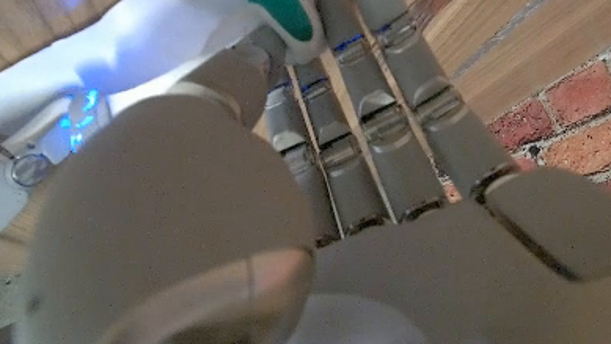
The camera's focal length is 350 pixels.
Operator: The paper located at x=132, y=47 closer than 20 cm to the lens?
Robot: yes
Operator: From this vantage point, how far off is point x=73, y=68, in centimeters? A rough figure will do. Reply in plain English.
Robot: Point x=73, y=68 sits 15 cm from the camera.
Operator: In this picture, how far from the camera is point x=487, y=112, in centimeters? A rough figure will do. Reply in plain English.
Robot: From the lens, point x=487, y=112 is about 51 cm away.
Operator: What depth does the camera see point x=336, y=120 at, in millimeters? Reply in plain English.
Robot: The camera sees point x=336, y=120 at a depth of 128 mm.
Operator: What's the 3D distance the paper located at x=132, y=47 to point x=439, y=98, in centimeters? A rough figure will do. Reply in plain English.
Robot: As the crow flies, the paper located at x=132, y=47 to point x=439, y=98 is 12 cm.
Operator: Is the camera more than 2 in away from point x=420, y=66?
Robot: yes
